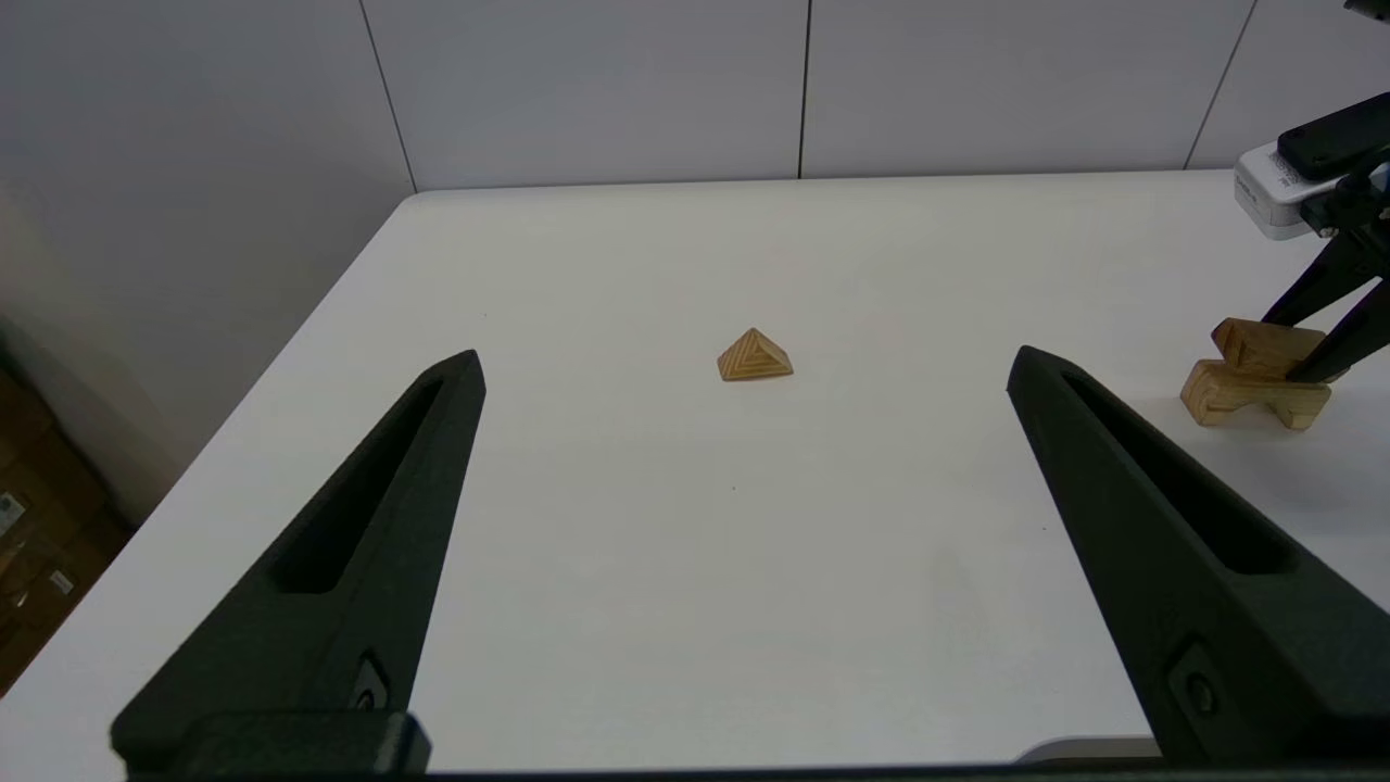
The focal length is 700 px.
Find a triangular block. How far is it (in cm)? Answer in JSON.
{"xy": [756, 357], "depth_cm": 46.0}
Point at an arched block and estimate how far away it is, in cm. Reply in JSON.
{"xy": [1250, 398], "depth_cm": 40.1}
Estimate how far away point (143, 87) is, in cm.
65.7
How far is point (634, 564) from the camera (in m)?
0.35
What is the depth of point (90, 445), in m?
0.98
